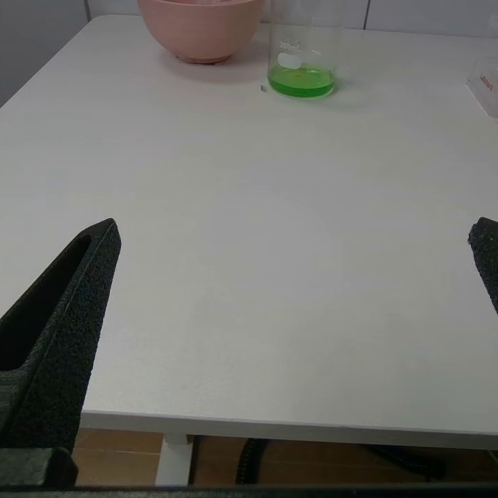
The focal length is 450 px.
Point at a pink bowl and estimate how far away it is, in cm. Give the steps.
Location: (201, 30)
Edge pixels: (150, 31), (254, 31)
Size in the image = 254 - 150 = 104 px
True size ≈ 11.8 cm
Distance = focal length × true size / size in the image = 450 × 11.8 / 104 = 51.1 cm
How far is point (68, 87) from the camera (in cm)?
46.7
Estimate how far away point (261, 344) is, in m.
0.251
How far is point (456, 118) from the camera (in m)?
0.454
